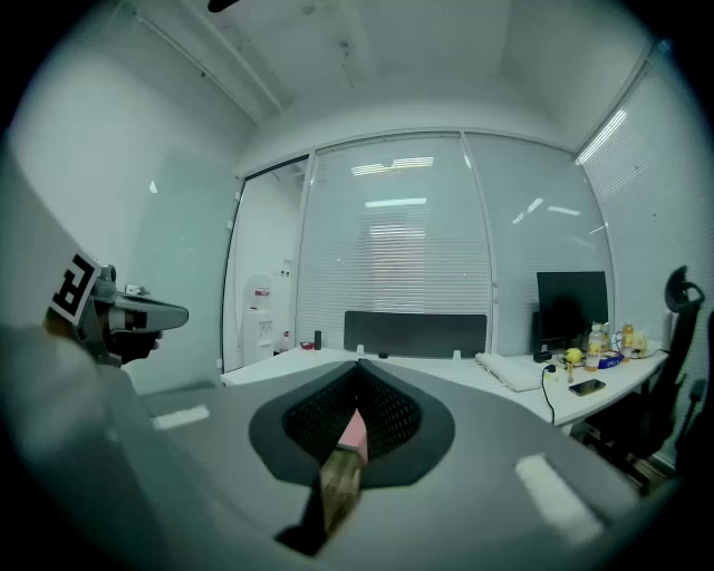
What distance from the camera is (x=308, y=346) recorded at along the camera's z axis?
98.4 cm

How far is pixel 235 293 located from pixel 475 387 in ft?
7.787

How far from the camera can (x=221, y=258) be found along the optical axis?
141.8 cm

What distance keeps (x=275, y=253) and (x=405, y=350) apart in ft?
7.659

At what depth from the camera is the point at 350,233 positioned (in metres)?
1.079

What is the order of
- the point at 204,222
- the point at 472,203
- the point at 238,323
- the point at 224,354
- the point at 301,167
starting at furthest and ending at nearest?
the point at 301,167, the point at 238,323, the point at 224,354, the point at 204,222, the point at 472,203

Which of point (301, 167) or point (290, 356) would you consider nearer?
point (290, 356)

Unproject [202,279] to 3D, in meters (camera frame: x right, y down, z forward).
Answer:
(-1.421, 0.005, 1.246)

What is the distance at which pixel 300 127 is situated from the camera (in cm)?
140.9

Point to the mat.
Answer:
[354, 429]

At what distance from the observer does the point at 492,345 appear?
744 mm

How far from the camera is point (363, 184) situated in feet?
3.612

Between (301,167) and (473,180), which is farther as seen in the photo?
(301,167)

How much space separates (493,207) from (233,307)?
8.764 ft

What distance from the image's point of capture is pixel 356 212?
108.7 centimetres

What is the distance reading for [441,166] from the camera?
0.957 m

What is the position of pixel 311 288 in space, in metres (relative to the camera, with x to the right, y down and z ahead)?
(-0.297, 0.063, 1.111)

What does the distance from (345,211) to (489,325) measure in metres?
1.130
